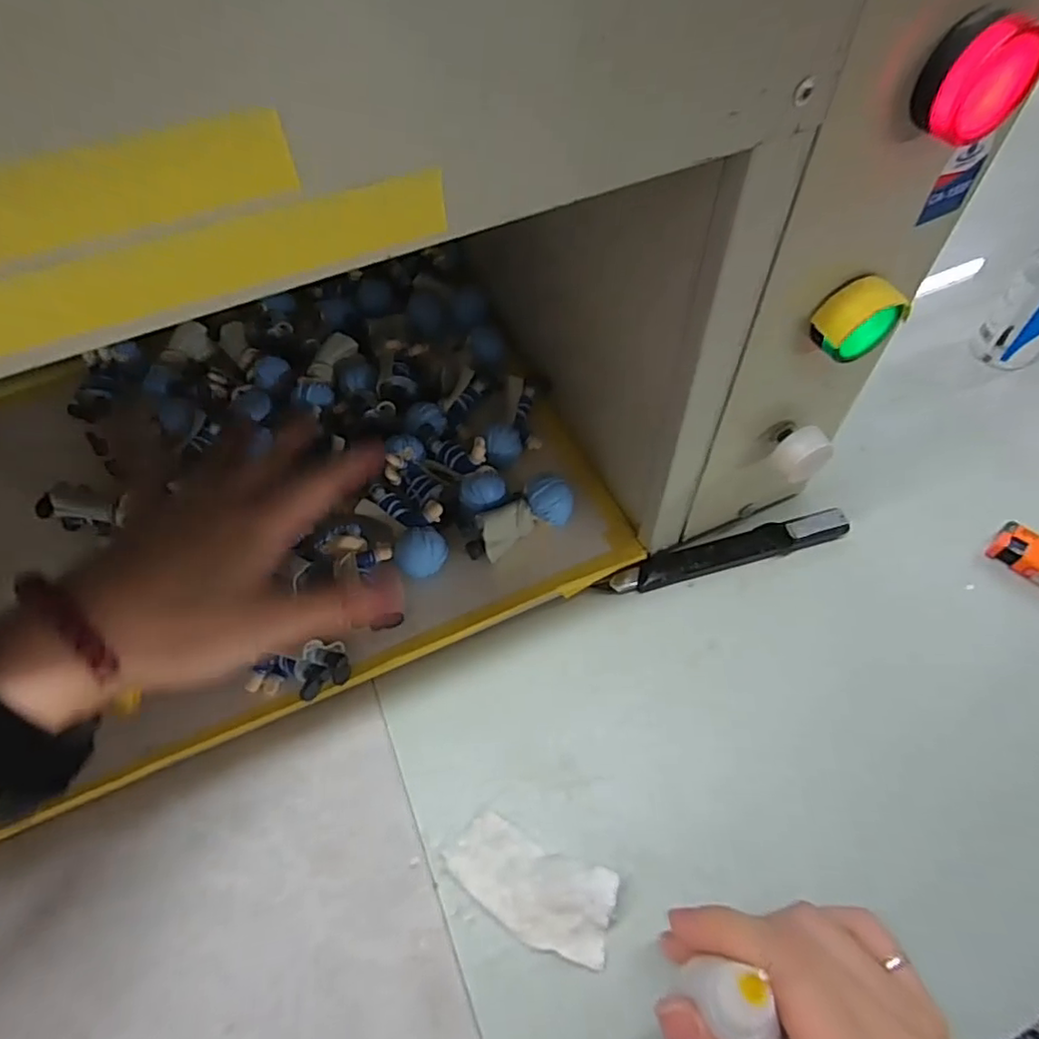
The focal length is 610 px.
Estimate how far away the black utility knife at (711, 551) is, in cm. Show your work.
Edges: (595, 586), (848, 520)
Actual size across the view ~ 14.2 cm
Size in pixels = sqrt((848 - 595)**2 + (586 - 520)**2) = 261 px
Distance = focal length * actual size / size in pixels = 610 * 14.2 / 261 = 33.2 cm
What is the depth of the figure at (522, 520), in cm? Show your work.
Edges: (466, 547), (572, 490)
Actual size across the view ~ 6.4 cm
Size in pixels = sqrt((572 - 466)**2 + (547 - 490)**2) = 120 px
Distance = focal length * actual size / size in pixels = 610 * 6.4 / 120 = 32.5 cm
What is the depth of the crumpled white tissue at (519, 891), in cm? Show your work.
Edges: (442, 850), (607, 932)
Actual size across the view ~ 7.6 cm
Size in pixels = sqrt((607 - 442)**2 + (932 - 850)**2) = 184 px
Distance = focal length * actual size / size in pixels = 610 * 7.6 / 184 = 25.2 cm
